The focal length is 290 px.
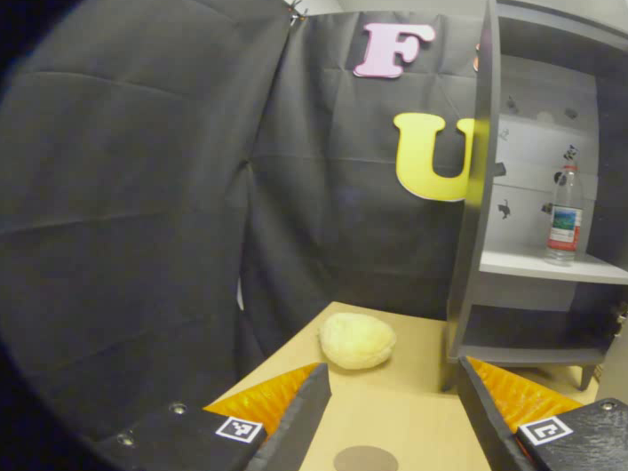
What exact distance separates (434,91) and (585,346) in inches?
39.88

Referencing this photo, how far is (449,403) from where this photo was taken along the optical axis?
0.46 metres

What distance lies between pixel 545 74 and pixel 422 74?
458 mm

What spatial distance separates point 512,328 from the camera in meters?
0.52

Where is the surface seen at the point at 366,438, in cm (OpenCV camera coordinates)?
(5.9, 43.0, 39.7)

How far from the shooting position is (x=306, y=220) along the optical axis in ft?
3.26

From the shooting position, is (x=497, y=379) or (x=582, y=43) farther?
(x=582, y=43)

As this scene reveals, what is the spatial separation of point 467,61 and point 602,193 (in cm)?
74.4

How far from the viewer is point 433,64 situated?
81.6 cm

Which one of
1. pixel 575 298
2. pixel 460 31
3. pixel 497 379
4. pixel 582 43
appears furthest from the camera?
pixel 460 31

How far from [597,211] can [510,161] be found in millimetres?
307

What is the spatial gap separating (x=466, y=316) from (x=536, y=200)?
0.45 metres

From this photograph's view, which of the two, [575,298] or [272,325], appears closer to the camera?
[575,298]

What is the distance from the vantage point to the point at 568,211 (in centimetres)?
37.5

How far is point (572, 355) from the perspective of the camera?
351 millimetres

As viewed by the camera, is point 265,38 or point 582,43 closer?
point 582,43

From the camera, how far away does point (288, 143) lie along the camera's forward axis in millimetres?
976

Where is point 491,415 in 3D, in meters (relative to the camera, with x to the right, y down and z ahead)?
(0.061, 0.083, 0.074)

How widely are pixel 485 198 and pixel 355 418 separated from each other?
53.2 centimetres

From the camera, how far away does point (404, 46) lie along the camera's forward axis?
0.85m

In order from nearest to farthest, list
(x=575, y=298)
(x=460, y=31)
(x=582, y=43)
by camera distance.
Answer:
(x=582, y=43)
(x=575, y=298)
(x=460, y=31)

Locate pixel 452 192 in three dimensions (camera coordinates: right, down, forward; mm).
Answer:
(417, -151, 779)

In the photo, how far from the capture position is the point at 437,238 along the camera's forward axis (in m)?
0.83
